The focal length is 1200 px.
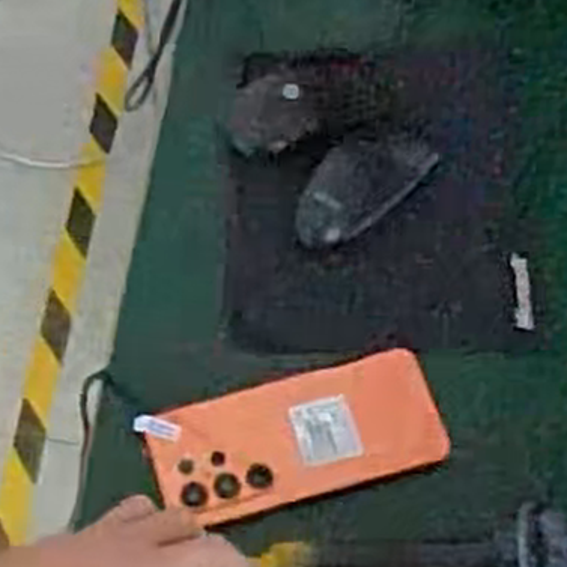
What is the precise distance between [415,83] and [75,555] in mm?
409

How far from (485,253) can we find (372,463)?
16.1 centimetres

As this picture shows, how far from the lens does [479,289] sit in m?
0.758

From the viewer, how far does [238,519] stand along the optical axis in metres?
0.676

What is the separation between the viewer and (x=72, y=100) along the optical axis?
1648mm

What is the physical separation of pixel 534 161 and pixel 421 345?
0.470 feet

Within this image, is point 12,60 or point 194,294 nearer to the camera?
point 194,294

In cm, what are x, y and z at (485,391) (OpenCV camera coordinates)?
(11.9, 6.5, 72.0)

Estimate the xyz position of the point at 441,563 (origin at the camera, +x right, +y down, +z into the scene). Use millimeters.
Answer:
(82, 145, 622)

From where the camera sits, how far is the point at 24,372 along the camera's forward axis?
150.3cm

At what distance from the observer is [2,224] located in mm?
1595

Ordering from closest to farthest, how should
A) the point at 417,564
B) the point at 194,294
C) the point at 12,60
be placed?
the point at 417,564, the point at 194,294, the point at 12,60

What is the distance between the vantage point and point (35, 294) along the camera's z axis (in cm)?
155.2

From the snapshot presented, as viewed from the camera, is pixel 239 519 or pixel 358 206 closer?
pixel 239 519

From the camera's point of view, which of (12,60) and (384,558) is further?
(12,60)

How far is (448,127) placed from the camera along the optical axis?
2.615 feet

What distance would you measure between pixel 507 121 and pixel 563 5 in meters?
0.108

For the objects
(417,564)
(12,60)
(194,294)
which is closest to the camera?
(417,564)

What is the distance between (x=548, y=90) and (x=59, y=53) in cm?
100.8

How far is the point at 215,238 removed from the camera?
2.547ft

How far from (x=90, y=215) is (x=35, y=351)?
192 millimetres

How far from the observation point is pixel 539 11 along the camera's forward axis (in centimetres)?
85.6

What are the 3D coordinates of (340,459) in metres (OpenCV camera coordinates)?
(0.033, 0.102, 0.694)
